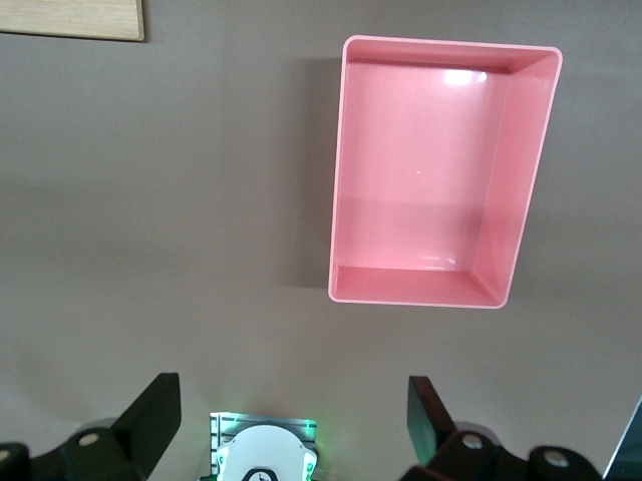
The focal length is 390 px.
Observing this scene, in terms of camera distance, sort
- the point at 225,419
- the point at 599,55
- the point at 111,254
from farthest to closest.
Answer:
the point at 225,419 → the point at 111,254 → the point at 599,55

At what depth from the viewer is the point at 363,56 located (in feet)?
1.599

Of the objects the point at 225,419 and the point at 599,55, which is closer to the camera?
the point at 599,55

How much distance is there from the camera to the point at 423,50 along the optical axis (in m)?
0.448

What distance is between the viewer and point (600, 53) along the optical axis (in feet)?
1.654

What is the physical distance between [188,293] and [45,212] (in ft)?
0.796

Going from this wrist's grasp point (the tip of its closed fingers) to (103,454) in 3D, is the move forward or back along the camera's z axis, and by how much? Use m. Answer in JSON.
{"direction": "back", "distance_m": 0.065}

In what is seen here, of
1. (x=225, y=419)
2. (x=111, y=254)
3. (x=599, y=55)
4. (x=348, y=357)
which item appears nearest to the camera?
(x=599, y=55)

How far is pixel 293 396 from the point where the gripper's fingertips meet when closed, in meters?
0.570

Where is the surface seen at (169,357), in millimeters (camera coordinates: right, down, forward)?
(-266, 199, 665)

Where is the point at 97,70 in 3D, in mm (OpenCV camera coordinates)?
(-304, -231, 517)

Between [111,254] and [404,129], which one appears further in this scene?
[111,254]

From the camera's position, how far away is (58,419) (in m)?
0.713

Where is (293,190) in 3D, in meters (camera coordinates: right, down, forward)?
(-0.044, -0.075, 0.569)

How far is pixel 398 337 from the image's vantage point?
2.121 feet

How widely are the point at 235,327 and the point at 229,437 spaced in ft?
0.789

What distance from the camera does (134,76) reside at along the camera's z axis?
519 millimetres

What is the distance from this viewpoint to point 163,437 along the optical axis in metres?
0.134

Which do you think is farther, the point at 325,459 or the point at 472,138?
the point at 325,459

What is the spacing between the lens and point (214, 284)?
2.031ft

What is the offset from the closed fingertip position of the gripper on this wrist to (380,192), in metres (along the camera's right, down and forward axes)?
(0.094, -0.131, 0.402)

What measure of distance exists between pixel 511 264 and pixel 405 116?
0.789 ft

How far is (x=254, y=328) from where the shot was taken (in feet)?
2.114

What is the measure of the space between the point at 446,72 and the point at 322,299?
14.76 inches

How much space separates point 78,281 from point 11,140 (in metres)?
0.225

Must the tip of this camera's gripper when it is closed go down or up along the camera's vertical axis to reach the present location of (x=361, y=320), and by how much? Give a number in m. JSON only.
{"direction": "down", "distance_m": 0.068}

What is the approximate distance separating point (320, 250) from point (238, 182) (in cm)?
15.8
